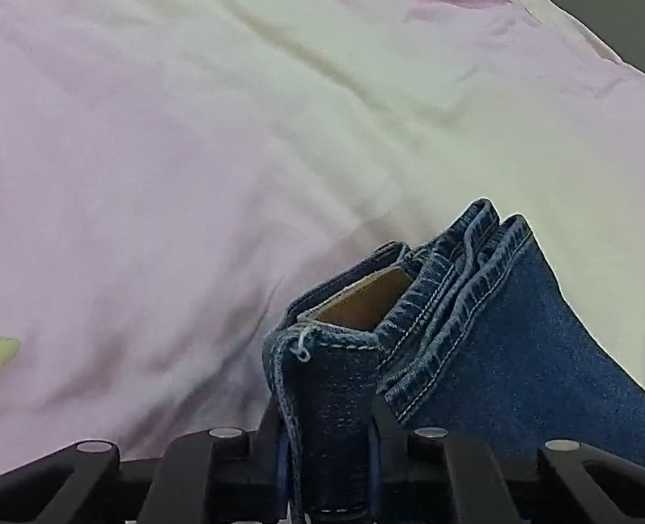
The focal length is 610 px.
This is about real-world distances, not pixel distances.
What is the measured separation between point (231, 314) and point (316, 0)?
274 millimetres

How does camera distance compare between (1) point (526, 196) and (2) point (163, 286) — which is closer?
(2) point (163, 286)

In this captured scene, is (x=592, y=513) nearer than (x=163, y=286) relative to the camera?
Yes

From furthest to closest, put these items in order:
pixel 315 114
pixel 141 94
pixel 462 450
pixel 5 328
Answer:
1. pixel 315 114
2. pixel 141 94
3. pixel 5 328
4. pixel 462 450

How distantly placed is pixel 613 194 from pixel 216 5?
33.0cm

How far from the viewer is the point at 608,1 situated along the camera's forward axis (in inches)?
29.21

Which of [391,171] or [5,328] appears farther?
[391,171]

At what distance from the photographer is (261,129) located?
1.006 feet

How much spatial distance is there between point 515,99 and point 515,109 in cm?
1.7

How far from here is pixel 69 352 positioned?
0.197 m

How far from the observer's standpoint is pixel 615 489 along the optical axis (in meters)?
0.083

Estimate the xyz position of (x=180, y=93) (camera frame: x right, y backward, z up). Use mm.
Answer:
(-74, -296, 87)

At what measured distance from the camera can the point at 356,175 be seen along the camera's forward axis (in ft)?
1.046

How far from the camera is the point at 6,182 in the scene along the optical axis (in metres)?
0.220

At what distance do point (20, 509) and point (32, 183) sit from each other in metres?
0.178

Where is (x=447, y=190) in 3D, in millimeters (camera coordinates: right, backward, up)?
(73, -346, 42)

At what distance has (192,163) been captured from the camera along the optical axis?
0.273 meters

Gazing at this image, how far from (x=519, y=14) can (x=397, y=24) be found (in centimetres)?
20.9

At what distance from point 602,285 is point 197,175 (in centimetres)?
26.6

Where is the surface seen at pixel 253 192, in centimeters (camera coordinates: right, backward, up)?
(-3.2, -28.0, 3.2)

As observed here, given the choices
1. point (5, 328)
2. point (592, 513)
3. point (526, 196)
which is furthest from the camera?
point (526, 196)

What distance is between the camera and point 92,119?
260 millimetres

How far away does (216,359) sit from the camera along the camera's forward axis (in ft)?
0.736
